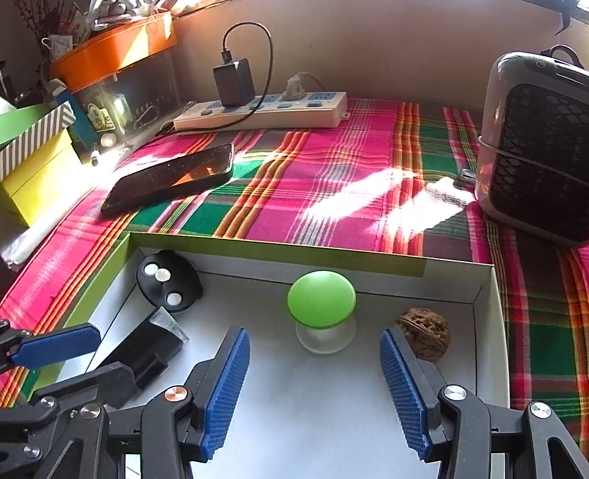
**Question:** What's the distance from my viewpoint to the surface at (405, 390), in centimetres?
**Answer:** The depth is 8.0 cm.

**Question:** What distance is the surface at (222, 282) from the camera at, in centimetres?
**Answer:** Estimated at 20.2 cm.

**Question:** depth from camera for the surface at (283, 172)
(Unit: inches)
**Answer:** Looks like 11.4 in.

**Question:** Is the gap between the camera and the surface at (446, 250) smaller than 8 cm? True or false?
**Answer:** false

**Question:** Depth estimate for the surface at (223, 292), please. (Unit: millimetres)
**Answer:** The camera is 196 mm from the surface at (223, 292).

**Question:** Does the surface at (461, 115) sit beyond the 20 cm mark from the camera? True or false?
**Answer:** true

